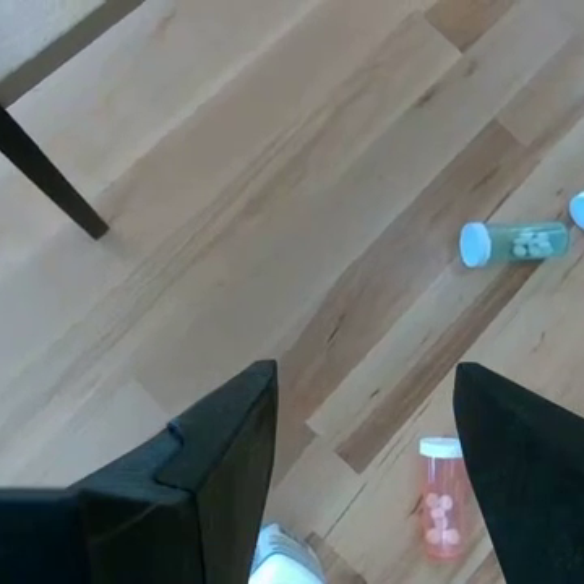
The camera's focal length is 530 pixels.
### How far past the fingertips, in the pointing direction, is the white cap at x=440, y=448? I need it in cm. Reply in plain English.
The along-axis distance from the fingertips to the white cap at x=440, y=448 works out to 14.6 centimeters.

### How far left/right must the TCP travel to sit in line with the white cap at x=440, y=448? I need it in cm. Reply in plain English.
Seen from the wrist camera, the white cap at x=440, y=448 is offset from the fingertips by 5.1 centimeters right.

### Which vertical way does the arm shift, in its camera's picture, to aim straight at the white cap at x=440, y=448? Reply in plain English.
As shown by the wrist cam, the gripper reaches the white cap at x=440, y=448 in aim by moving down.

